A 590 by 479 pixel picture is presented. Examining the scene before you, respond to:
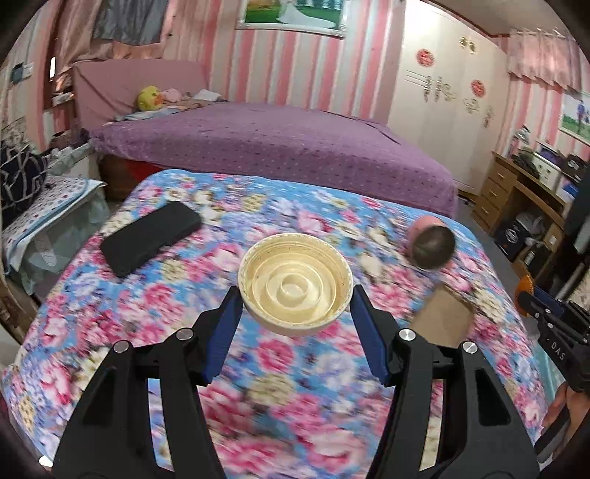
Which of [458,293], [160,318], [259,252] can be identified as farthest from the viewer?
[458,293]

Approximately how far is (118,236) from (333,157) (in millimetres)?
837

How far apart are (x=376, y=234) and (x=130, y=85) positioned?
1984 millimetres

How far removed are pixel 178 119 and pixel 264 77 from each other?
1754mm

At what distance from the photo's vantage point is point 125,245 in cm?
23.8

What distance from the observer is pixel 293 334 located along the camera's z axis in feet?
0.338

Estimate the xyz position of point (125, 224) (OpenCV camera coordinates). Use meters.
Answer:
(-0.260, -0.015, 0.281)

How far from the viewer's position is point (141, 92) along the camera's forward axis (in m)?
1.220

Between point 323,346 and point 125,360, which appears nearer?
point 125,360

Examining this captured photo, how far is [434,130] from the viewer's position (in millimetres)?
1926

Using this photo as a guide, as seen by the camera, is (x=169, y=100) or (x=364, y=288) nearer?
(x=364, y=288)

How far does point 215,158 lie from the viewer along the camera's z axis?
3.062 ft

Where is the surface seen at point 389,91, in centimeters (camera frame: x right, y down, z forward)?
(99.9, -150.6, 190.5)

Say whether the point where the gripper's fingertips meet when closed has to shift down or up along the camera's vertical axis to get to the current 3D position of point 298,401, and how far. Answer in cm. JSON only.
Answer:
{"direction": "down", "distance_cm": 10.3}

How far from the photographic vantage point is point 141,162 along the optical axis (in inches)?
37.36

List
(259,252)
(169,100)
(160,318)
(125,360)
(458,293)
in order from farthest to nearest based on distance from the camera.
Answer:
(169,100) → (458,293) → (160,318) → (259,252) → (125,360)

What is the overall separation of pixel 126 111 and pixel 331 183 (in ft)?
5.289

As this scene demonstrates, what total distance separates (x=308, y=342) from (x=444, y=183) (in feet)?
3.437

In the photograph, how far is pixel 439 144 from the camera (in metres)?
2.005

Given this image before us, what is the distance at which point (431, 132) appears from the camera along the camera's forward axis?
1949 mm

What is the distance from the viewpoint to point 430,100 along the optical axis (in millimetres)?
1747

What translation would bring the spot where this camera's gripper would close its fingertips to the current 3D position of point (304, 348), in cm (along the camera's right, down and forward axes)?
(0.9, 7.2, 6.4)

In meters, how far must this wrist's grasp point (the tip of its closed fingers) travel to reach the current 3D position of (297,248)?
0.027

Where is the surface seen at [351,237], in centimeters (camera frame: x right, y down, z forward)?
(8.5, 0.4, 33.6)

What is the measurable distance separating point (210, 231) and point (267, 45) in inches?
113.10

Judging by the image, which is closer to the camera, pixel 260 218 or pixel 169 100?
pixel 260 218

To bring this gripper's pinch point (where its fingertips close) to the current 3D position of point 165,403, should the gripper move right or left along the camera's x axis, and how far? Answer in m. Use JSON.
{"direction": "left", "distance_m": 0.034}
